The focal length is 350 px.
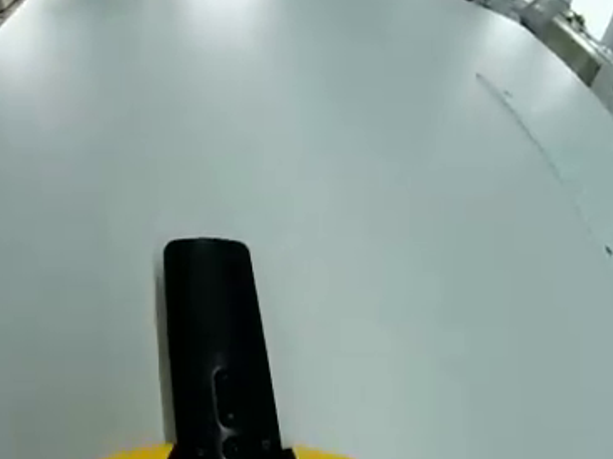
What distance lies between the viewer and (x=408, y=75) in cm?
30.1

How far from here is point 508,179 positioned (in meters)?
0.247

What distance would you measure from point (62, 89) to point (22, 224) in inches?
5.37

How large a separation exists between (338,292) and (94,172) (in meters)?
0.147

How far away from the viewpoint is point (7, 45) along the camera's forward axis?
0.262 m

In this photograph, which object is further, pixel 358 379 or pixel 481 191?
pixel 481 191

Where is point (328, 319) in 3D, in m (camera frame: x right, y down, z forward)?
(0.010, 0.039, 0.151)

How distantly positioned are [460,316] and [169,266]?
0.471 ft

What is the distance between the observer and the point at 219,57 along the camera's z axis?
0.261 meters

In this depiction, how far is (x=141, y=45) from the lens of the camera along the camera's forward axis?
263mm

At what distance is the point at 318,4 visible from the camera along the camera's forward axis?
384mm

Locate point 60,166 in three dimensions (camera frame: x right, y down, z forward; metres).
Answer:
(-0.142, -0.043, 0.171)

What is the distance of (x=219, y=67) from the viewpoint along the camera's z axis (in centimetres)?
25.1

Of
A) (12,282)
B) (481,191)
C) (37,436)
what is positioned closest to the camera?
(37,436)

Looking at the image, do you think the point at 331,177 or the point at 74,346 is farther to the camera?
the point at 331,177

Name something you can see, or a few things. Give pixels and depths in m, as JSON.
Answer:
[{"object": "remote", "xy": [226, 426], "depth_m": 0.102}, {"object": "white table", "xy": [443, 184], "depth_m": 0.220}]

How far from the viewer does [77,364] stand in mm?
115

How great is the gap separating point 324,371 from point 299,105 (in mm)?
174
